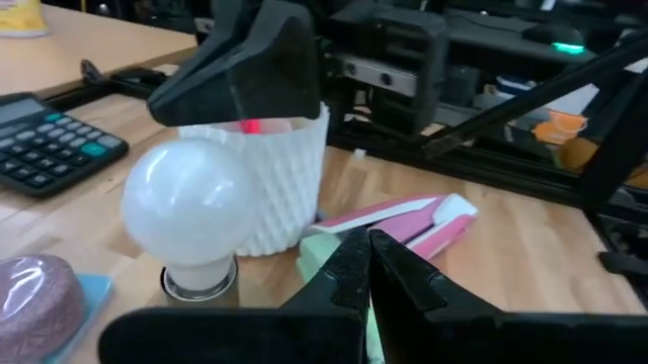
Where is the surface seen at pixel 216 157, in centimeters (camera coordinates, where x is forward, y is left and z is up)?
(14.7, 4.9, 1.3)

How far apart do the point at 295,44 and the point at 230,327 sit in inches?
5.81

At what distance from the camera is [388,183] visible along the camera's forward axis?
41.6cm

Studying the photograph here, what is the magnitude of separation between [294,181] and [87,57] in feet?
2.122

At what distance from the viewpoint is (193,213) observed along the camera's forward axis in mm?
134

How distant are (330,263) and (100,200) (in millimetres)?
333

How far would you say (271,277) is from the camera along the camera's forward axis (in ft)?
0.897

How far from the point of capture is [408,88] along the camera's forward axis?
148 mm

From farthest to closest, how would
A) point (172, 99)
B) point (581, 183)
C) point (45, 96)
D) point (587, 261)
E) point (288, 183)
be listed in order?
point (45, 96) → point (581, 183) → point (587, 261) → point (288, 183) → point (172, 99)

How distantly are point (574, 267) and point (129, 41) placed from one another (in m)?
0.948

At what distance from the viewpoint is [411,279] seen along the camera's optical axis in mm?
68

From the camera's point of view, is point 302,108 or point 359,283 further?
point 302,108

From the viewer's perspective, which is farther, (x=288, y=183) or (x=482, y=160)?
(x=482, y=160)

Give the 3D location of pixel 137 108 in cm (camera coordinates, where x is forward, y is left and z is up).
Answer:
(49.5, 28.8, 11.7)

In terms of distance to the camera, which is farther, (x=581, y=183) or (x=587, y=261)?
(x=581, y=183)

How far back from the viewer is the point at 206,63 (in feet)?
0.513

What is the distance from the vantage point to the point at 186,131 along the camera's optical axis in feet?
0.728

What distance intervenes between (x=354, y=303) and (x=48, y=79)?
0.693 m

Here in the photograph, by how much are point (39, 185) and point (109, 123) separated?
0.548 feet

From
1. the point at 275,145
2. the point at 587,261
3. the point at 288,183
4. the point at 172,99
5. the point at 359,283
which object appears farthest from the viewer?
the point at 587,261

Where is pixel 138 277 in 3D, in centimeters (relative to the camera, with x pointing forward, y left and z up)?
(25.6, 14.8, -7.3)

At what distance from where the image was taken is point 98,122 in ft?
1.459

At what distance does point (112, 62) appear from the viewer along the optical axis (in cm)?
64.5
